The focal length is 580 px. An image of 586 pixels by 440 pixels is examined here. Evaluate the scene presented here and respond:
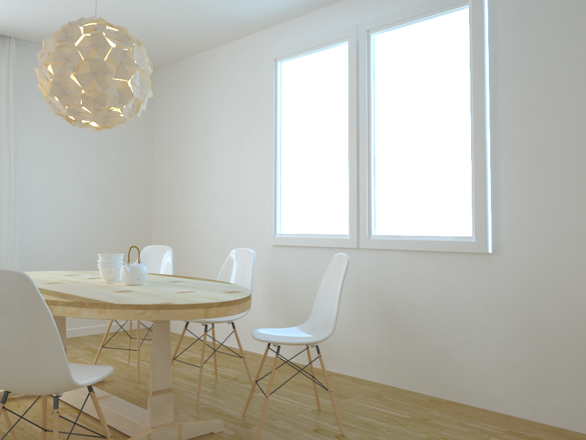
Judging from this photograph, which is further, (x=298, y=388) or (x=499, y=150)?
(x=298, y=388)

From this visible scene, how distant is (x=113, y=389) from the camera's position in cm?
379

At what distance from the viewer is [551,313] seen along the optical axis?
3163mm

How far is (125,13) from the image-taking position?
176 inches

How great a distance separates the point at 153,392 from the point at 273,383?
130 centimetres

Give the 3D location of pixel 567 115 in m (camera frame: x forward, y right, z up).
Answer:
(3.10, 1.46, 0.56)

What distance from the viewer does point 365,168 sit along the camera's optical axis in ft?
13.2

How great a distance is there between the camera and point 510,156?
131 inches

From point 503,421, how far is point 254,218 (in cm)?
249

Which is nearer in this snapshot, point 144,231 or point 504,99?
point 504,99

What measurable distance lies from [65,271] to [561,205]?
3.19 m

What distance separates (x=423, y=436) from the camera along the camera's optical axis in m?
2.99

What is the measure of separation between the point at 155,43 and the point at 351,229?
2.60 metres

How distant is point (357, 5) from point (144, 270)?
241cm

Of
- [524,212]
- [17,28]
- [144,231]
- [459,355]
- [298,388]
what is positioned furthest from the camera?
[144,231]

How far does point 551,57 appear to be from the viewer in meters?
3.16

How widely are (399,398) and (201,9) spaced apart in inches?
122

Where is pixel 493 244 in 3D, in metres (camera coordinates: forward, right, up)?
(3.40, 1.15, -0.14)

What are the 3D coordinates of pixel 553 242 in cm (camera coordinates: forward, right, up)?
(315, 139, -12)

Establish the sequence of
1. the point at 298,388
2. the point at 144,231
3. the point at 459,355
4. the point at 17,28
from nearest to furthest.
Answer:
the point at 459,355 → the point at 298,388 → the point at 17,28 → the point at 144,231

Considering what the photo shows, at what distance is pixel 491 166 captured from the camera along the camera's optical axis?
3.41 meters

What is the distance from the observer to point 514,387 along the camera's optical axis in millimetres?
3310

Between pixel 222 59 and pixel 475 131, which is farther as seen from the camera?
pixel 222 59
